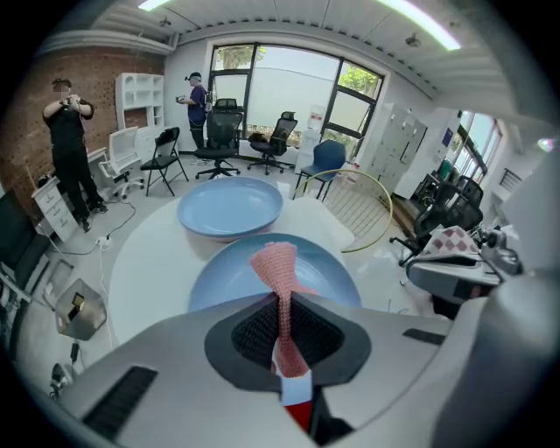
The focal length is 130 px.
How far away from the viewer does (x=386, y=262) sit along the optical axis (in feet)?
3.864

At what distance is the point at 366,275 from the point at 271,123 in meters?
3.015

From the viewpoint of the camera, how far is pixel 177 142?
2.239m

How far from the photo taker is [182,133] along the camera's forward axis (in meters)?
2.147

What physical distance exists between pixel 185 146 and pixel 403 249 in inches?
176.18

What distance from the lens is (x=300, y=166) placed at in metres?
2.306

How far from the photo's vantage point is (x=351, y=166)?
89.81 inches

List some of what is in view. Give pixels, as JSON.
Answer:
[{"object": "pink cloth", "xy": [278, 262]}]

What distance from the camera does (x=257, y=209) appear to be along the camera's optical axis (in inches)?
13.32

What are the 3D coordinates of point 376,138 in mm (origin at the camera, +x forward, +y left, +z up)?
(1837, -1718, 1582)

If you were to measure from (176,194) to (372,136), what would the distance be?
338.7 centimetres

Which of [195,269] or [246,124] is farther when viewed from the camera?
[246,124]

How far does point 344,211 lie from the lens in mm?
1855

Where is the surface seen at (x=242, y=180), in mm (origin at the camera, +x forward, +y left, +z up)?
(380, 119, 137)

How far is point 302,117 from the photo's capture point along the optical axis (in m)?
2.196

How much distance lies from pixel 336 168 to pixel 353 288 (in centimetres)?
163.7

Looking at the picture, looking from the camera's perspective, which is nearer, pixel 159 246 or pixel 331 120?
pixel 159 246

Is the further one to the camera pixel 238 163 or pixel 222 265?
pixel 238 163
